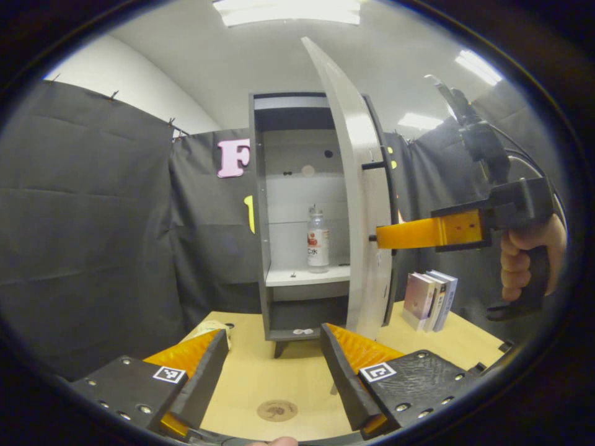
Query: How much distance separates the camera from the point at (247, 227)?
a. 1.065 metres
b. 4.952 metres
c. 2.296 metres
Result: a. 1.065 metres
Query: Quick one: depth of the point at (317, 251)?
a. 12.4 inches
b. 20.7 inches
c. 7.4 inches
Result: b. 20.7 inches
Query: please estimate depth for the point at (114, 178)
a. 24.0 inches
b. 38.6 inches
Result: a. 24.0 inches
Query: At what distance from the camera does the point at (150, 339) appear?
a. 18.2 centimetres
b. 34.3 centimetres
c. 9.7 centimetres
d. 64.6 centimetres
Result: d. 64.6 centimetres
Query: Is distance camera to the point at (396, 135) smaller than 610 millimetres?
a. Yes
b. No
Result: b. No
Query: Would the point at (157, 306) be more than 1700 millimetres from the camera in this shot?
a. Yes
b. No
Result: b. No
